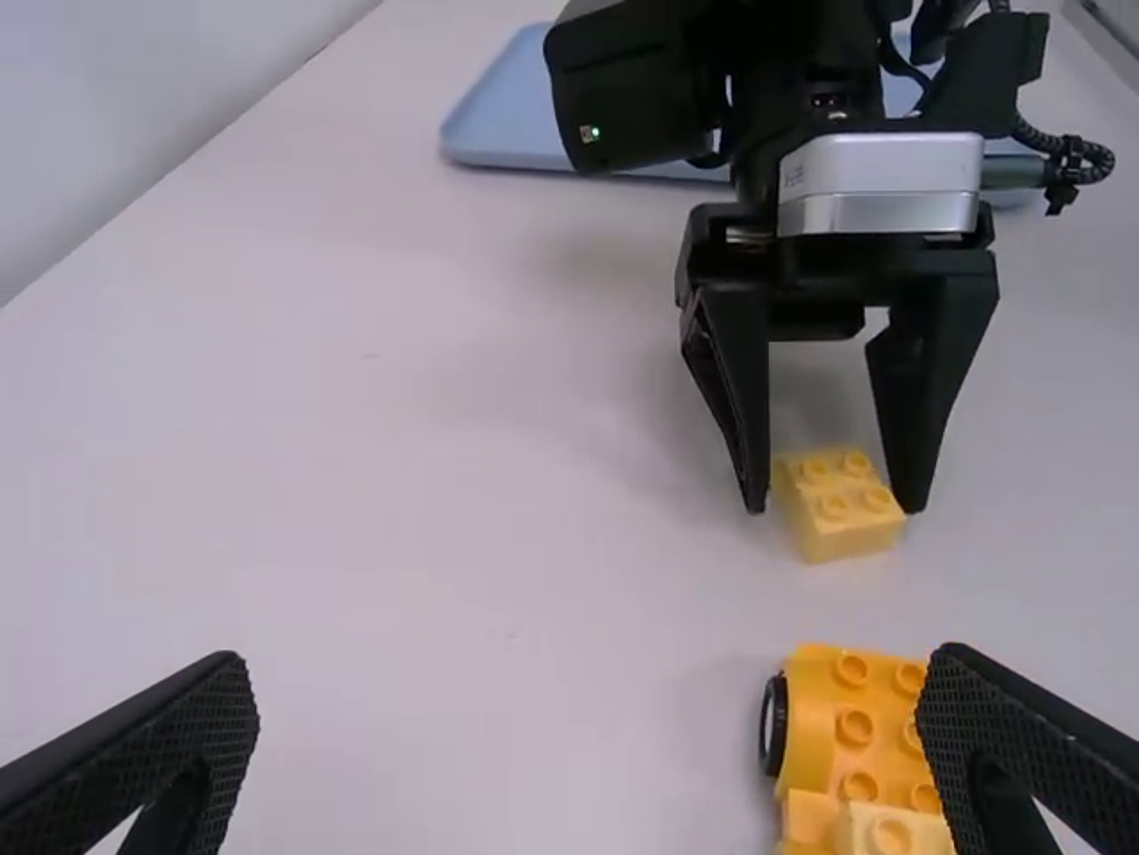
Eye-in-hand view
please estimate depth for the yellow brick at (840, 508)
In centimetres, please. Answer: 23.7 centimetres.
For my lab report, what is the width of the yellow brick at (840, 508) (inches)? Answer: 1.5 inches.
